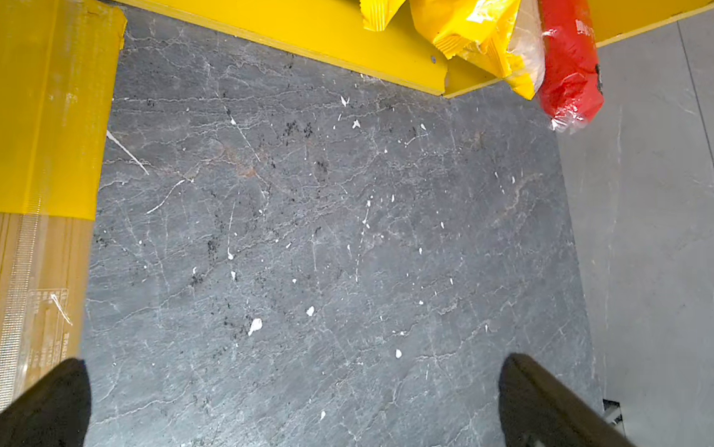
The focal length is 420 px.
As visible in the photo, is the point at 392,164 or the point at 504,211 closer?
the point at 392,164

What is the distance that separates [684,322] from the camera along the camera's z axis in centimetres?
73.2

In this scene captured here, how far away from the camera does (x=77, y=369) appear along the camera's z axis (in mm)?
90

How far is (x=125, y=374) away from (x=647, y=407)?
79.4 cm

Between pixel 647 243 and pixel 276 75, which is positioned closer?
pixel 276 75

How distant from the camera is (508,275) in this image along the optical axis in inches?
23.24

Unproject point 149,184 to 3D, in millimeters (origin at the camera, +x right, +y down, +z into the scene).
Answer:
(-137, -24, 259)

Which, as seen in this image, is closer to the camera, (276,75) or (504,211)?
(276,75)

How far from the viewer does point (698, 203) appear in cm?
70.6

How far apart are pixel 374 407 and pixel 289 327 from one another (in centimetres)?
11.3

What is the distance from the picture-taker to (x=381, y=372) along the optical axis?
0.41 m

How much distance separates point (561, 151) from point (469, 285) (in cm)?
42.9

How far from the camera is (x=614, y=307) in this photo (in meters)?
0.79

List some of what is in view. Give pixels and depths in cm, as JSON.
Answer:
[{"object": "yellow-ended bag", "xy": [2, 151], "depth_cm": 17.9}]

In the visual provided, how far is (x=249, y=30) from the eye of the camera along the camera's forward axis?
12.06 inches

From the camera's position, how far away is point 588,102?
1.159 feet

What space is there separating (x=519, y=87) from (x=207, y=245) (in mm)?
255

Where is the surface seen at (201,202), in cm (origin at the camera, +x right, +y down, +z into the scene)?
(-11.1, -1.5, 28.6)
